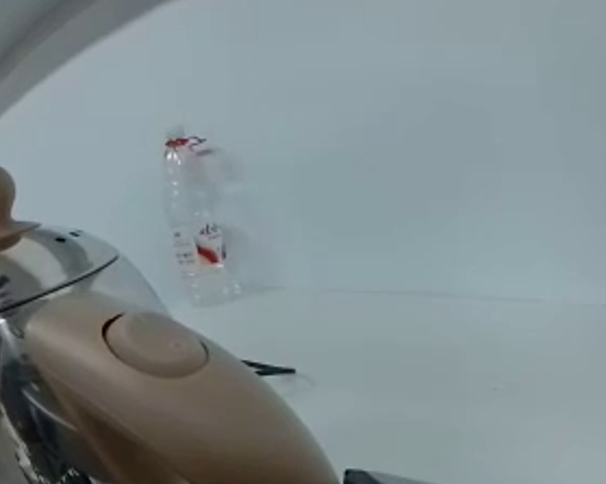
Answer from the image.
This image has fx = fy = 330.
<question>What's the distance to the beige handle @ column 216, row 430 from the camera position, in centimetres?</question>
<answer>roughly 6.4 cm</answer>
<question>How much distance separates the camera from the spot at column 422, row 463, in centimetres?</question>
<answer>roughly 21.5 cm</answer>
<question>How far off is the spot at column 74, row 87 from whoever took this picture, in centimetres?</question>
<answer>roughly 65.8 cm</answer>
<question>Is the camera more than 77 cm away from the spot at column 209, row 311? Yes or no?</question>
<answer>no</answer>
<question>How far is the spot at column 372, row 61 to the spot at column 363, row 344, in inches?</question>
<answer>roughly 15.6 in</answer>
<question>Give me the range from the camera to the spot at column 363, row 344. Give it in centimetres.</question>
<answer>roughly 39.9 cm</answer>
